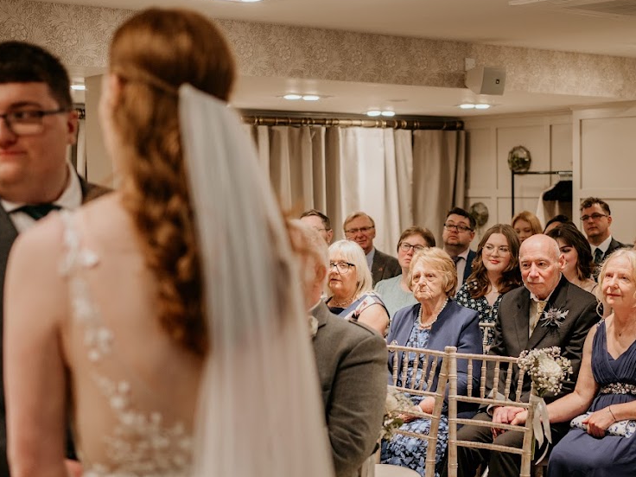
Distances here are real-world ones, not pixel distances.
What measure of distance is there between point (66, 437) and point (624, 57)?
7603mm

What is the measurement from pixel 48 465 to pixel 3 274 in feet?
1.21

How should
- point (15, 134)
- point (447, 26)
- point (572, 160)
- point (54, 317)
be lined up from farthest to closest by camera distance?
point (572, 160), point (447, 26), point (15, 134), point (54, 317)

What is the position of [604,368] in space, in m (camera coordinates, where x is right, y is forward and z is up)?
(1.13, 4.19, -0.51)

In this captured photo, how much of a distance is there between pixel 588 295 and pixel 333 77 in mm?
2850

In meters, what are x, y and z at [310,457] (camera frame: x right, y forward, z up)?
(-0.01, 1.60, -0.33)

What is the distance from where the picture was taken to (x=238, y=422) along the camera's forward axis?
151 centimetres

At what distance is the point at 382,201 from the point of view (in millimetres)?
10243

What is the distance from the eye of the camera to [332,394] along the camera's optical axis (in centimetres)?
276

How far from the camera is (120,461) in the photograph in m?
1.52

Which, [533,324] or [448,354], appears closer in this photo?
[448,354]

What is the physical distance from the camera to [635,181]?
9.02 metres

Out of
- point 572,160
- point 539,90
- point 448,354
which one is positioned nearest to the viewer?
point 448,354

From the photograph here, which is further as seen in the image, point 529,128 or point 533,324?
point 529,128

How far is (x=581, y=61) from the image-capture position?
828 cm

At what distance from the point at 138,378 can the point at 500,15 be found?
520 centimetres

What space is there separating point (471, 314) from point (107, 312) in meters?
3.40

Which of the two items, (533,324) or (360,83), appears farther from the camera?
(360,83)

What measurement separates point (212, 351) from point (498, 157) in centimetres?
951

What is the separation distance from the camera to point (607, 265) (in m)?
4.16

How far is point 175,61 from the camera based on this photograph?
1459 millimetres

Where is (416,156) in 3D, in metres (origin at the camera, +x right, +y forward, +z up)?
(0.98, 10.71, 0.81)

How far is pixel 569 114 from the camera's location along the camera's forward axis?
32.8 ft
